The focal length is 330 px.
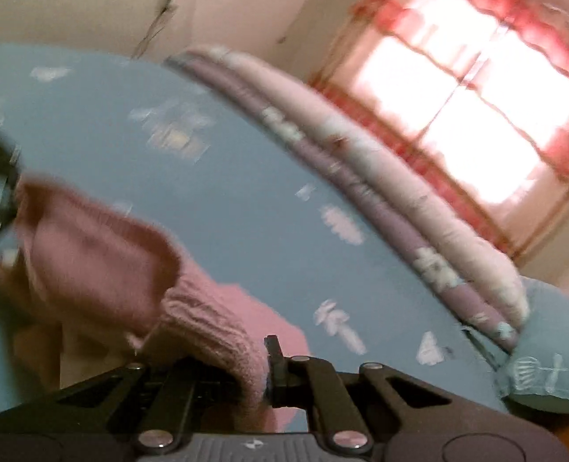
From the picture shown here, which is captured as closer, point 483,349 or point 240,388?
point 240,388

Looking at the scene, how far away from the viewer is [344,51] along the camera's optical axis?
2.412m

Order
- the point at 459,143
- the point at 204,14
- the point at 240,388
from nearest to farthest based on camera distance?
the point at 240,388, the point at 204,14, the point at 459,143

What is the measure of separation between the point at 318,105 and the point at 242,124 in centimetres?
29.0

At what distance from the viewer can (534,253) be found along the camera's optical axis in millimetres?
1882

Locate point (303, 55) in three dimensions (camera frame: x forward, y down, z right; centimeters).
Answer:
(259.0, -153.6, 19.3)

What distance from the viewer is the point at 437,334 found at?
74.2 cm

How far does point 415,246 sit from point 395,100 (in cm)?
174.5

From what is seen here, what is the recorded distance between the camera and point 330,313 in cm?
55.5

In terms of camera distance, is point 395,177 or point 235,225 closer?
point 235,225

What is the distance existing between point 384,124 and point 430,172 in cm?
49.9

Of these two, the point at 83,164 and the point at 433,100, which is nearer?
the point at 83,164

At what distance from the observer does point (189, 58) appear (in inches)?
53.72

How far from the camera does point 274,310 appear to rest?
487 mm

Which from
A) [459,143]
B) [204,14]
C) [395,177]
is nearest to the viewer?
[395,177]

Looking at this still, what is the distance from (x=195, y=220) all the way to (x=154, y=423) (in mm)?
512

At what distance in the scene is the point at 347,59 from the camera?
7.935ft

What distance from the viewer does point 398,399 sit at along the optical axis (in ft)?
0.224

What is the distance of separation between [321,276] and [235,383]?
21.82 inches

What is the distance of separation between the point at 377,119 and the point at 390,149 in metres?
0.251

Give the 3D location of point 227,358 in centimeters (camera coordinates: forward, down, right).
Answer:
(9.4, 3.9, -1.7)

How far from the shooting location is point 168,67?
1.355 meters

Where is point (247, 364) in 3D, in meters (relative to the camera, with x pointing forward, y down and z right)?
(0.096, 0.041, -0.011)
